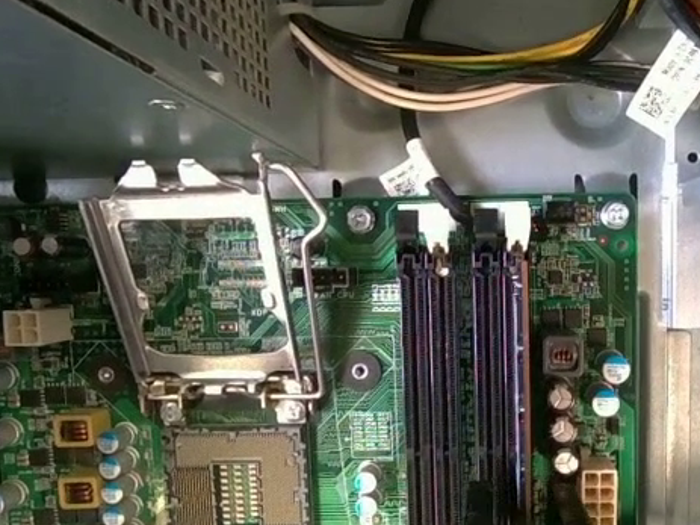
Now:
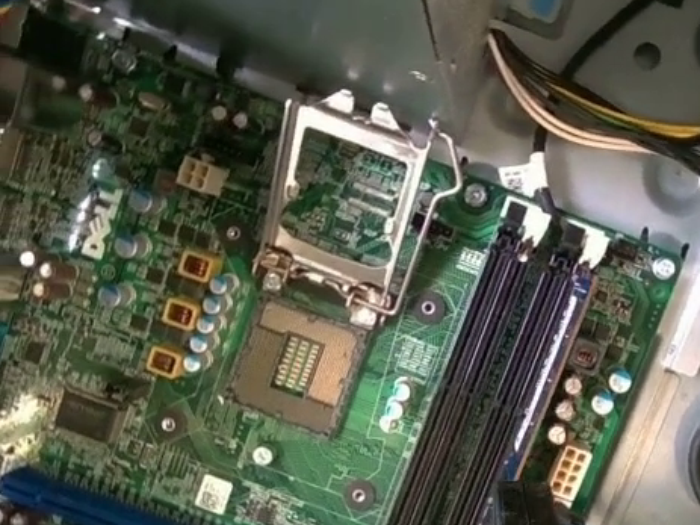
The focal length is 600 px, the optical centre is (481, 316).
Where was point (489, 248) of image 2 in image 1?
[399, 276]
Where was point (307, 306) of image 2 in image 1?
[222, 424]
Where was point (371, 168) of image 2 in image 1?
[229, 238]
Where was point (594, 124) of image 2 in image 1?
[465, 80]
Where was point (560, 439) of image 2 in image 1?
[571, 466]
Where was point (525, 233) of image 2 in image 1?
[428, 242]
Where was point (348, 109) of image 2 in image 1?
[151, 182]
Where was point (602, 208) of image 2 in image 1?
[516, 174]
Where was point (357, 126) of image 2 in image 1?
[174, 197]
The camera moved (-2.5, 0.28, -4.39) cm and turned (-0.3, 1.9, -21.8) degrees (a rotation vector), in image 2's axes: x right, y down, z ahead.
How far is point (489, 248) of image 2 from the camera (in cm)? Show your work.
In image 1: (399, 276)
Lens distortion: small
Without the rotation = (399, 276) rotated by (0.3, -1.9, 21.8) degrees = (401, 241)
Shift in x = 401 - 489 = -88 px
Pixels from centre = 401 - 481 = -80 px
Depth = (focal length * move right - pixels from centre * move ahead) / shift = (600 * (-2.5) - (-80) * (-4.39)) / (-88) = (-1500 - 351.2) / (-88) = -1851.2 / (-88) = 21.0 cm
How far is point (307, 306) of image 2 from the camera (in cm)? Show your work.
In image 1: (222, 424)
Lens distortion: small
Without the rotation = (222, 424) rotated by (0.3, -1.9, 21.8) degrees = (177, 313)
Shift in x = 177 - 307 = -130 px
Pixels from centre = 177 - 481 = -304 px
Depth = (focal length * move right - pixels from centre * move ahead) / shift = (600 * (-2.5) - (-304) * (-4.39)) / (-130) = (-1500 - 1334.56) / (-130) = -2834.56 / (-130) = 21.8 cm
